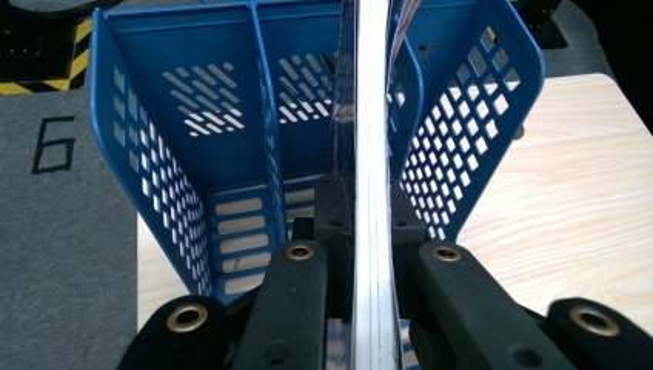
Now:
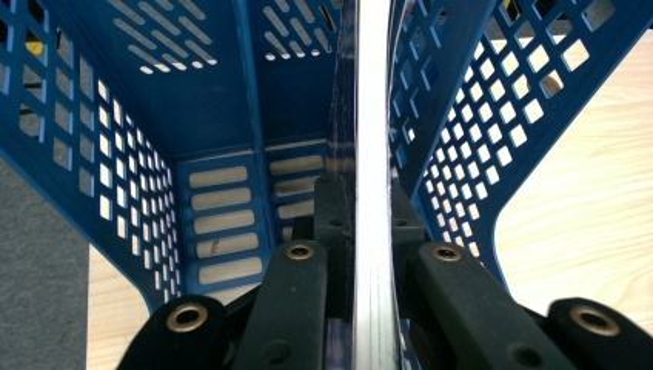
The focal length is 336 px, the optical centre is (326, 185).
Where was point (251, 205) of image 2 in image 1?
[266, 230]
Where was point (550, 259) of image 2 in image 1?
[513, 272]
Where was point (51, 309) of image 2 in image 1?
[75, 325]
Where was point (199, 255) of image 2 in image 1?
[224, 270]
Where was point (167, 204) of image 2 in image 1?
[200, 229]
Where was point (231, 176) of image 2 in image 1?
[249, 206]
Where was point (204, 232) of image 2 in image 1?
[227, 252]
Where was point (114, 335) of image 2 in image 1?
hidden
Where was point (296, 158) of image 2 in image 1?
[301, 190]
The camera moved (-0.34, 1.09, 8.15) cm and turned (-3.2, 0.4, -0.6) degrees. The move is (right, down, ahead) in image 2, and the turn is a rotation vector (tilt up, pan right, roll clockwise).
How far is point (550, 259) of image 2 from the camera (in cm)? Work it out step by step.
In image 1: (513, 272)
Lens distortion: small
With the camera's turn undone = (513, 272) rotated by (3.2, -0.4, 0.6) degrees = (507, 254)
Shift in x = 507 - 550 = -43 px
Pixels from centre = 507 - 326 = 181 px
Depth = (focal length × move right - pixels from centre × move ahead) / shift = (336 × (-0.34) - 181 × 8.15) / (-43) = (-114.24 - 1475.15) / (-43) = -1589.39 / (-43) = 37.0 cm
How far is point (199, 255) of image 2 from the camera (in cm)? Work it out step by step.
In image 1: (224, 270)
Lens distortion: small
With the camera's turn undone = (224, 270) rotated by (3.2, -0.4, 0.6) degrees = (222, 249)
Shift in x = 222 - 199 = 23 px
Pixels from centre = 222 - 326 = -104 px
Depth = (focal length × move right - pixels from centre × move ahead) / shift = (336 × (-0.34) - (-104) × 8.15) / 23 = (-114.24 - (-847.6)) / 23 = 733.36 / 23 = 31.9 cm
